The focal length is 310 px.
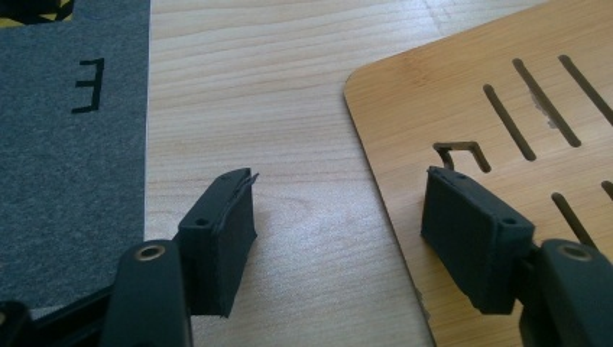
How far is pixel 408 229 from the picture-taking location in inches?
4.17

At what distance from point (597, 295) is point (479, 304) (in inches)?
1.02

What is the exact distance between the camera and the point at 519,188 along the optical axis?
0.094 m

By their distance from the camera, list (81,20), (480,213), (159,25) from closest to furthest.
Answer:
(480,213) → (159,25) → (81,20)

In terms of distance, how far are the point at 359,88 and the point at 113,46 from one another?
1.113m

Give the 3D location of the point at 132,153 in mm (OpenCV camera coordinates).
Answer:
(-456, -51, 814)

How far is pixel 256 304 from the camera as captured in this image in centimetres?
10.2

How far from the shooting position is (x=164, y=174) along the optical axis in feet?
0.398

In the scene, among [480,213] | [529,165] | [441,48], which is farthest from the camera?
[441,48]

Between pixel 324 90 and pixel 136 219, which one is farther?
pixel 136 219

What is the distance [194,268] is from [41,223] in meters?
0.904

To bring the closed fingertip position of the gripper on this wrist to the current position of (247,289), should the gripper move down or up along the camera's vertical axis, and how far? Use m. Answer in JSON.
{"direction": "down", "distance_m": 0.031}

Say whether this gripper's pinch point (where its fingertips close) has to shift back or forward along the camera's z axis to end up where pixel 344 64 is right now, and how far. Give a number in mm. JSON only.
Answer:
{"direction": "forward", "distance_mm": 35}

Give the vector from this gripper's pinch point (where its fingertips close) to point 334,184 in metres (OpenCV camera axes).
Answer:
(0.001, -0.003, 0.008)

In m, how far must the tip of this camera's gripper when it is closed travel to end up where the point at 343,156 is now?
0.020

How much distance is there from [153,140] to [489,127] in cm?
12.5

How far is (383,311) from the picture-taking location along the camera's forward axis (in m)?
0.102

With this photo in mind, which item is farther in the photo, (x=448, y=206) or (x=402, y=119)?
(x=402, y=119)

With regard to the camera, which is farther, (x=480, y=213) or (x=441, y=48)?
(x=441, y=48)

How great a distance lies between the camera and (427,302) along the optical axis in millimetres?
100

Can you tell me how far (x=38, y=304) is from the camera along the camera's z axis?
25.90 inches

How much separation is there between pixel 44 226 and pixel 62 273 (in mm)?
132

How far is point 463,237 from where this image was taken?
0.250ft

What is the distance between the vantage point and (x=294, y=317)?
100 millimetres

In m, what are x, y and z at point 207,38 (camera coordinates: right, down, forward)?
(-0.049, -0.066, 0.153)

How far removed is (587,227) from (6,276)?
96.4cm

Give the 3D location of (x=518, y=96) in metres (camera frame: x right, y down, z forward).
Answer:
(0.071, -0.026, 0.105)
